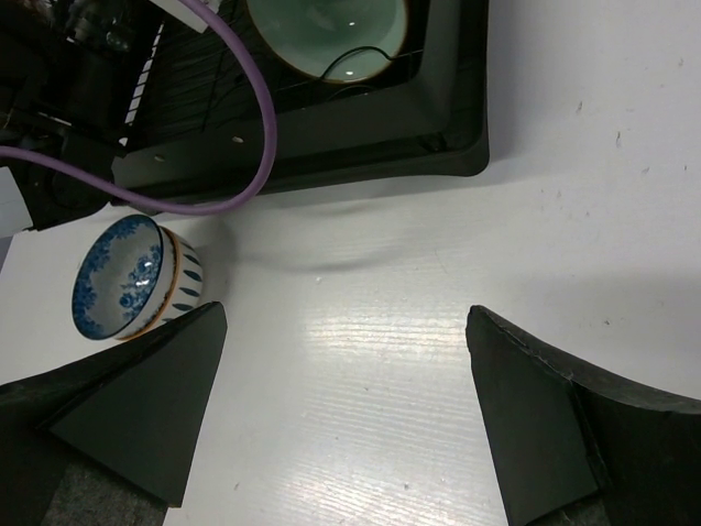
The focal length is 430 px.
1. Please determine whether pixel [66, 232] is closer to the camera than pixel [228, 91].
no
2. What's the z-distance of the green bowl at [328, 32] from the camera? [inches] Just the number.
13.1
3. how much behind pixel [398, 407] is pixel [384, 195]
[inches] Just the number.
2.3
